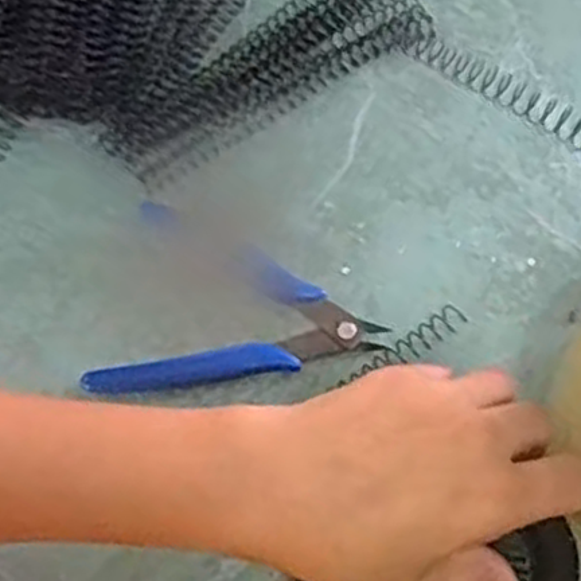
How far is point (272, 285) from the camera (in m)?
0.407
